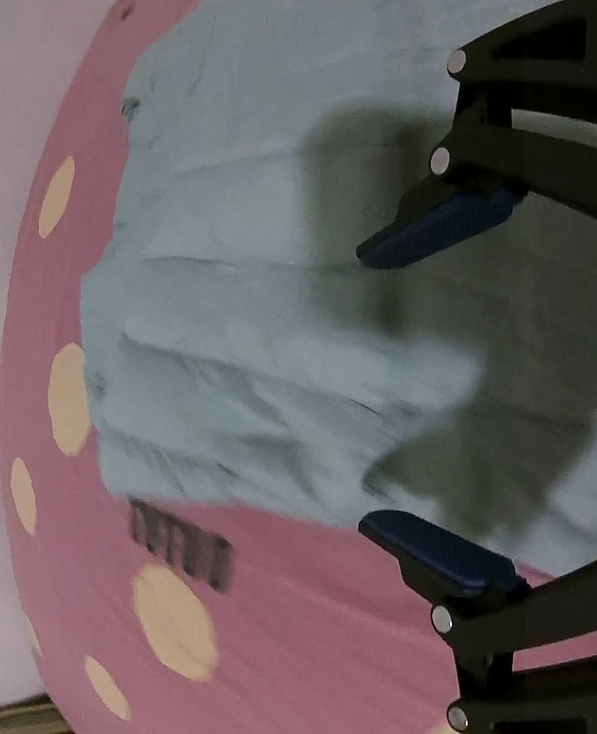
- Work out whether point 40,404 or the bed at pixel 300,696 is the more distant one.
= point 40,404
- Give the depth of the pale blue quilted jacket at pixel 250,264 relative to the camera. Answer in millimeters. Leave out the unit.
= 185
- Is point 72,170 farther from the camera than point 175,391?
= yes
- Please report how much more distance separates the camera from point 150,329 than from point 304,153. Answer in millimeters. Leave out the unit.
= 37
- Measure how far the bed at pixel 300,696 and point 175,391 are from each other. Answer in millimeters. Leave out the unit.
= 203
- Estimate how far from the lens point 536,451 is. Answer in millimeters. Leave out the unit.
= 112
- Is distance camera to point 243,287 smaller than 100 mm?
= no
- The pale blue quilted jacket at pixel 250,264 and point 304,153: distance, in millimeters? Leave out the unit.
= 65
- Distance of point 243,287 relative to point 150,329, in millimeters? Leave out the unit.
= 66
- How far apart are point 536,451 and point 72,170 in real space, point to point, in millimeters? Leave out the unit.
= 502
